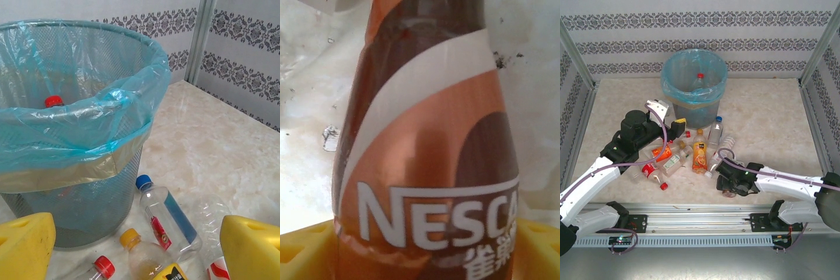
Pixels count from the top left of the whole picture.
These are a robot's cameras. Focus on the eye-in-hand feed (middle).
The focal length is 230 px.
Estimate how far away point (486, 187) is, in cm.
6.2
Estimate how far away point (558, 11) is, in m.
0.080
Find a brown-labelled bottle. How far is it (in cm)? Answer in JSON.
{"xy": [426, 146], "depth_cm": 5.9}
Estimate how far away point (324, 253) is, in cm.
7.2
